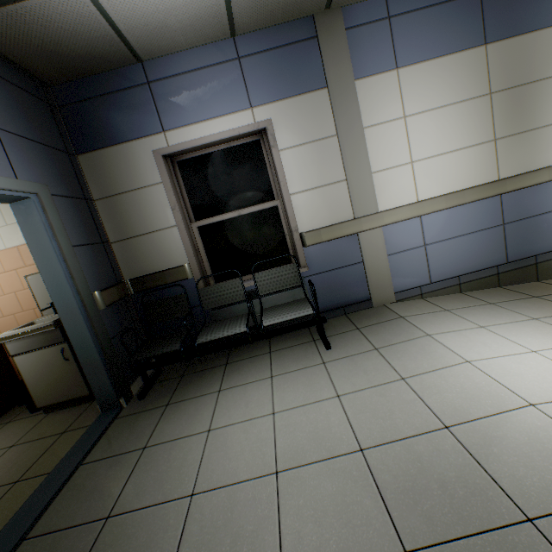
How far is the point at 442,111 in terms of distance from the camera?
3.13 metres

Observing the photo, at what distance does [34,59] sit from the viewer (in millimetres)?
2486

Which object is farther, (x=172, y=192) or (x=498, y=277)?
(x=498, y=277)

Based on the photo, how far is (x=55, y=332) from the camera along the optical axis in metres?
2.81

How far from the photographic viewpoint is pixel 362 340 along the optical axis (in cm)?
277

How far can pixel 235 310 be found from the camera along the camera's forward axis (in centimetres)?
332

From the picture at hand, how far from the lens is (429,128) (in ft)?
10.4

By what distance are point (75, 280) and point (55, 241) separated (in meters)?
0.38

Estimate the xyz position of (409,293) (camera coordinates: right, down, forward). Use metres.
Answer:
(1.69, 0.22, 3.50)

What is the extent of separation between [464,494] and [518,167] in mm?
3688

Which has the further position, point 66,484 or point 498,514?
point 66,484

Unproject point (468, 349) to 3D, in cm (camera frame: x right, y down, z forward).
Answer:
(155, 59, 221)

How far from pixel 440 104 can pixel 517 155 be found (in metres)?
1.14

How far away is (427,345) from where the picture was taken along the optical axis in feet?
7.86

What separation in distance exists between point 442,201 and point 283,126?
2.06m

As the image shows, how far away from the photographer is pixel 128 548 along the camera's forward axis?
1.38m

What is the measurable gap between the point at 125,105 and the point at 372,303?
362 centimetres

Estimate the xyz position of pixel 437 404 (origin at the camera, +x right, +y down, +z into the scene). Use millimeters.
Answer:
(1025, 812, 1750)

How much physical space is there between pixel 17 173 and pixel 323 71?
3.05 meters

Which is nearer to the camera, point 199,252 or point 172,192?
point 172,192

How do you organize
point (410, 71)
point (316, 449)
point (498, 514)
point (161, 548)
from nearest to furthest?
point (498, 514), point (161, 548), point (316, 449), point (410, 71)

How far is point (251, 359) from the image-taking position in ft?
9.86

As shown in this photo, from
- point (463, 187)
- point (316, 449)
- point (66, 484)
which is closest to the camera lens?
point (316, 449)
